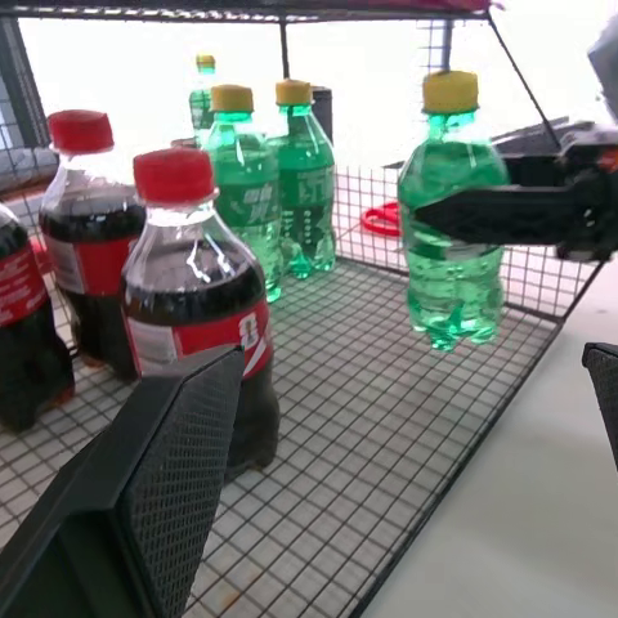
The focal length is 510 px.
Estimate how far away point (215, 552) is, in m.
0.219
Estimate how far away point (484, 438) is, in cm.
28.2
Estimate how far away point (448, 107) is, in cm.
26.7
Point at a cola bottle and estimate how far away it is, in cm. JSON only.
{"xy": [92, 218], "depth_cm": 26.6}
